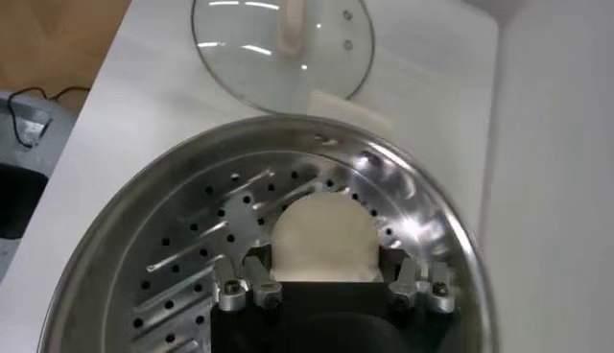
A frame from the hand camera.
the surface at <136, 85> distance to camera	429 mm
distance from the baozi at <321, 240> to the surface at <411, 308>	89 mm
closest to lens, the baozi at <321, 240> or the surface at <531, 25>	the baozi at <321, 240>
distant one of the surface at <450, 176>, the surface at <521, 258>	the surface at <450, 176>
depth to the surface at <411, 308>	151 mm
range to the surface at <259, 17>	490 mm
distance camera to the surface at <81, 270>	189 mm
